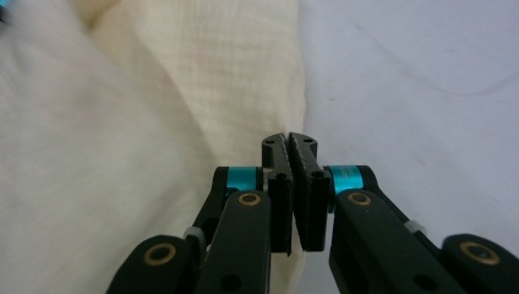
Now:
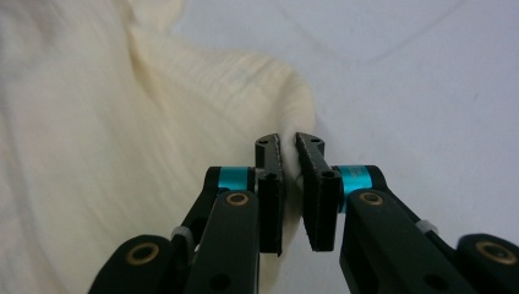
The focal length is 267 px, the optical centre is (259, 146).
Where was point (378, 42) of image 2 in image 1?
[489, 68]
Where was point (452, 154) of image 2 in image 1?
out of view
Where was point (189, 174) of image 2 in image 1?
hidden
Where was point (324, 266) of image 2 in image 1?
out of view
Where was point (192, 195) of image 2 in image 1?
hidden
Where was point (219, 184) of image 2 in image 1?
on the gripper
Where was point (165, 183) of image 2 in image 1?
hidden
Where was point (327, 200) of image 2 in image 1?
on the gripper
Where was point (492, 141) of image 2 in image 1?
out of view
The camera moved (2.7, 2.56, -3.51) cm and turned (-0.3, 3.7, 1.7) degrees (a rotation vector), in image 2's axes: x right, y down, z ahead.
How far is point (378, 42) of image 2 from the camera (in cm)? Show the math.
Match in image 1: (489, 68)
Lens distortion: small
Corrected for the turn = (489, 68) rotated by (0.3, -3.7, -1.7) degrees = (459, 64)
Shift in x = 459 − 378 = 81 px
Pixels from centre = 459 − 259 = 200 px
Depth = (focal length × move right − pixels from centre × move ahead) ÷ shift = (267 × 2.7 − 200 × (-3.51)) ÷ 81 = (720.9 − (-702)) ÷ 81 = 1422.9 ÷ 81 = 17.6 cm
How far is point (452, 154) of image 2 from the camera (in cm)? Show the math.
Match in image 1: out of view, so can't triangulate
Estimated depth ≈ 14.7 cm
